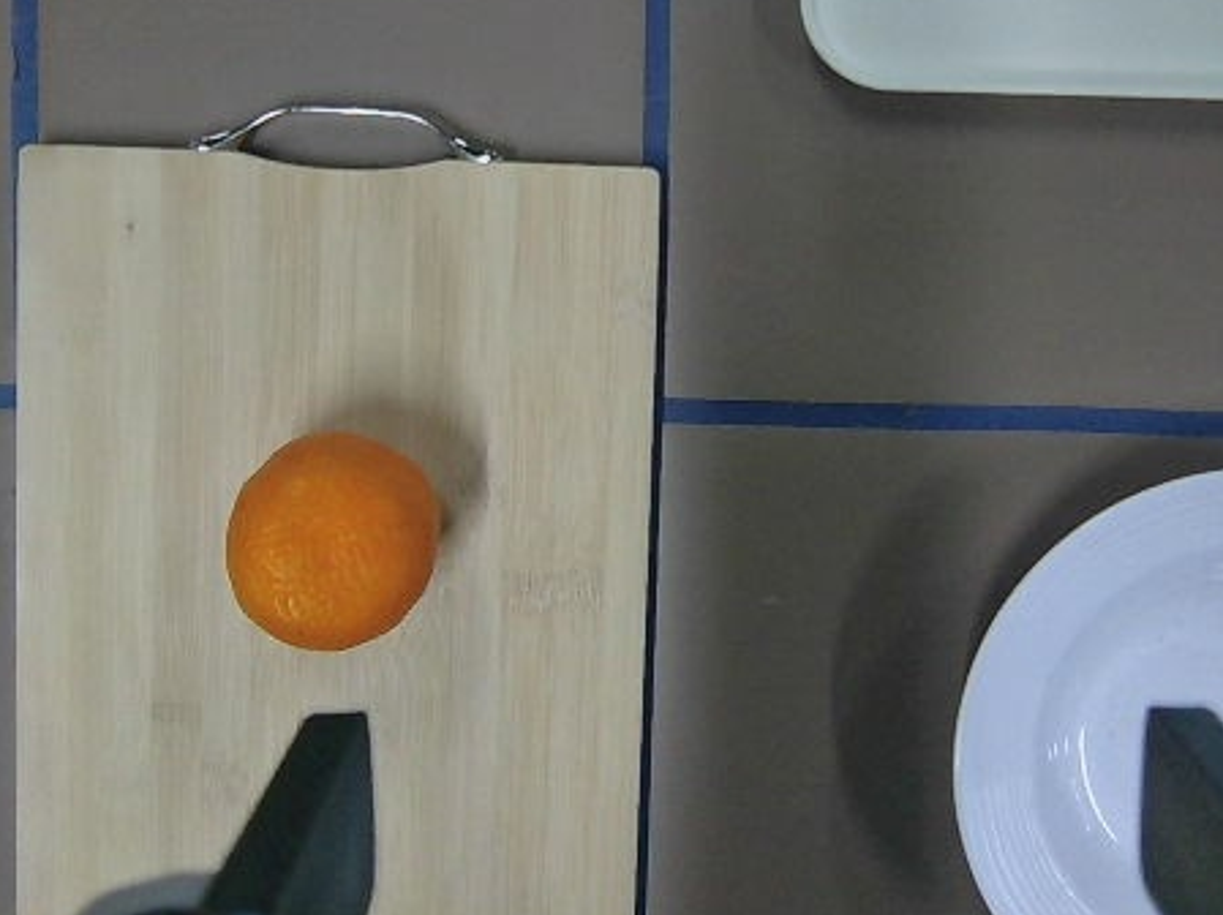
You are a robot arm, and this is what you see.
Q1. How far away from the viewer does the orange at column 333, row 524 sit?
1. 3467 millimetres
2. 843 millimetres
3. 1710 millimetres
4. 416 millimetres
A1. 4. 416 millimetres

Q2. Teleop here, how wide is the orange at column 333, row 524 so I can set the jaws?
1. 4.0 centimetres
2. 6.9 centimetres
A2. 2. 6.9 centimetres

